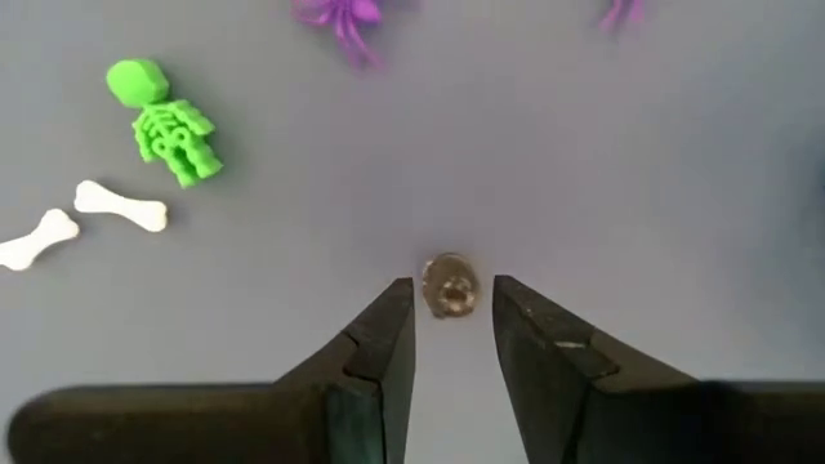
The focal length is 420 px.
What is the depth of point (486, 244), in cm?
13.4
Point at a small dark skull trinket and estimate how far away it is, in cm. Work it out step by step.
Location: (450, 284)
Edges: (450, 253), (450, 316)
Apparent span = 316 − 253 = 63 px
Real span ≈ 2.0 cm
Depth = focal length × real span / apparent span = 420 × 2.0 / 63 = 13.3 cm
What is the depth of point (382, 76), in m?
0.117
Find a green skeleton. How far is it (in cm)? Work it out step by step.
Location: (164, 123)
Edges: (134, 134), (193, 105)
Apparent span = √((193 − 134)² + (134 − 105)²) = 66 px
Real span ≈ 1.7 cm
Depth = focal length × real span / apparent span = 420 × 1.7 / 66 = 10.8 cm
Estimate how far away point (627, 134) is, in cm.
12.5
